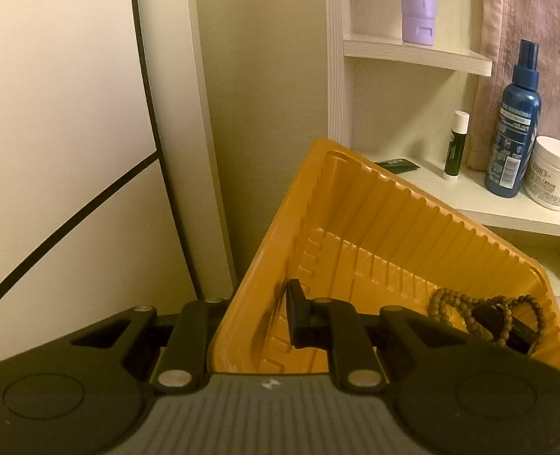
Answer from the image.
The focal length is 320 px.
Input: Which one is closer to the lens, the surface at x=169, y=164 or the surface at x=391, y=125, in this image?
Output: the surface at x=391, y=125
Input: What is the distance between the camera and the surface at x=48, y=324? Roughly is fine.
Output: 263 mm
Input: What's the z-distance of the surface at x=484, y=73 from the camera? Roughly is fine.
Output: 210 mm
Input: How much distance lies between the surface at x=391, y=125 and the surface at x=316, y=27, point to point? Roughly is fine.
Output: 148 mm
